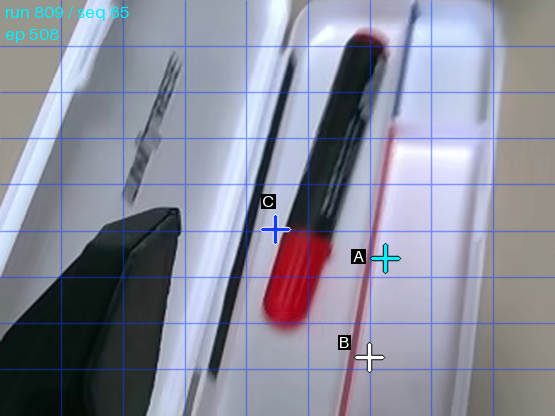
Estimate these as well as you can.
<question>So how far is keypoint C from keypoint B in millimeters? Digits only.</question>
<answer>60</answer>
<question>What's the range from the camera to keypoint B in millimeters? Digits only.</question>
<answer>223</answer>
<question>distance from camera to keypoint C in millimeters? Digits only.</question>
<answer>252</answer>
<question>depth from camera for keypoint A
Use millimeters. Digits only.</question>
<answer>237</answer>
